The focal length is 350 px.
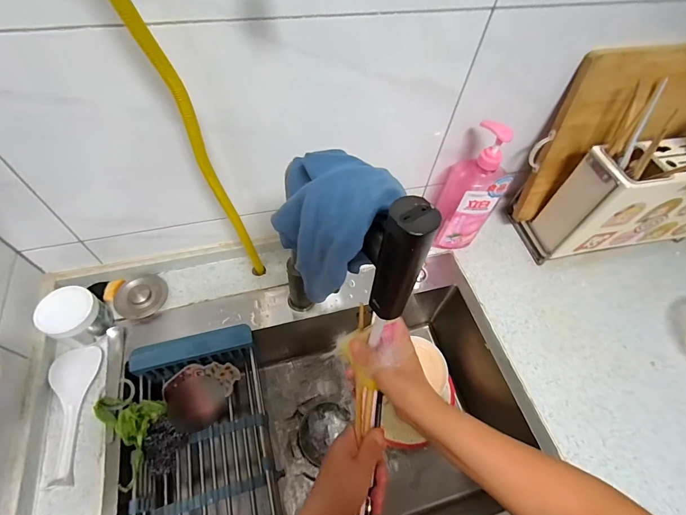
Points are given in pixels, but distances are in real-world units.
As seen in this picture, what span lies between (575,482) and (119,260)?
0.706 m

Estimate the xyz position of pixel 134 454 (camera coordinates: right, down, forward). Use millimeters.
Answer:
(-301, 284, 500)

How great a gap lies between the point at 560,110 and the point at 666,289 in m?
0.459

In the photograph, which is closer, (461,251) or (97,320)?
(97,320)

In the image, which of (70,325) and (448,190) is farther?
(448,190)

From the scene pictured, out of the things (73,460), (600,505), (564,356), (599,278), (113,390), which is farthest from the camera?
(599,278)

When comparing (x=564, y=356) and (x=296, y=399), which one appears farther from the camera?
(x=296, y=399)

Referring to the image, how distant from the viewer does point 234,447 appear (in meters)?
0.579

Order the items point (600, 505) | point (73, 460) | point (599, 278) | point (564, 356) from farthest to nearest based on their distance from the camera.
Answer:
1. point (599, 278)
2. point (564, 356)
3. point (73, 460)
4. point (600, 505)

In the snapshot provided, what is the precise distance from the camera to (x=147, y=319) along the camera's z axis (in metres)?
0.607

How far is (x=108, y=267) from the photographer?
61.3 cm

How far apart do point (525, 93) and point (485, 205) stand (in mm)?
289

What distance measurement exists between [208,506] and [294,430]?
199 millimetres

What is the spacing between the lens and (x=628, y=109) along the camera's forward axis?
55.7 centimetres

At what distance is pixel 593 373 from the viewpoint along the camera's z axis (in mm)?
606

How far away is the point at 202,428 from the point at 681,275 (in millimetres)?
1001

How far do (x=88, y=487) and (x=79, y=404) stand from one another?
11.4 centimetres

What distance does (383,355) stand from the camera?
404 millimetres

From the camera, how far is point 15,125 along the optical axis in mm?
406

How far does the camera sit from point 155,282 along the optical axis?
0.627m

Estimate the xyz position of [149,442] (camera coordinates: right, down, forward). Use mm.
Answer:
(-285, 273, 510)

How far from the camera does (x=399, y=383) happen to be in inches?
15.30

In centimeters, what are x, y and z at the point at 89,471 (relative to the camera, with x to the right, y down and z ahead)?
(-34.9, 29.5, 47.7)
